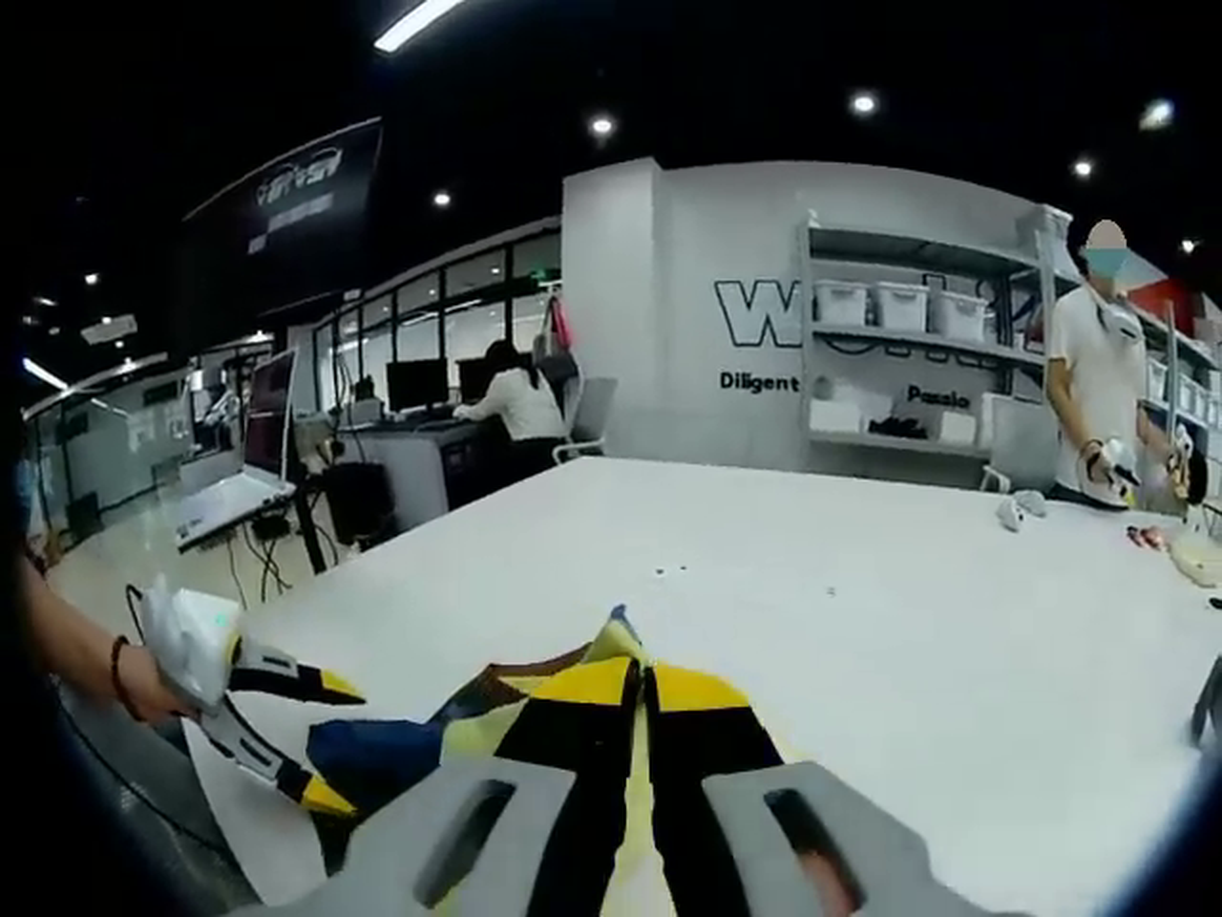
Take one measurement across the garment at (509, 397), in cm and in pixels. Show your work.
True size ≈ 36.2 cm
Edge pixels: (508, 371), (511, 436)
Size in pixels = √((511 - 508)² + (436 - 371)²) = 65 px
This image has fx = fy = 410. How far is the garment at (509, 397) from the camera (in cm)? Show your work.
Distance from the camera = focal length × true size / size in pixels = 410 × 36.2 / 65 = 228.3 cm
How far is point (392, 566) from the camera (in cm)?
53.9
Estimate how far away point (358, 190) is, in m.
0.42
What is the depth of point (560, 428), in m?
2.28
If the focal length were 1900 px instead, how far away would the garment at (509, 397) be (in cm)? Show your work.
Distance from the camera = focal length × true size / size in pixels = 1900 × 36.2 / 65 = 1058.2 cm
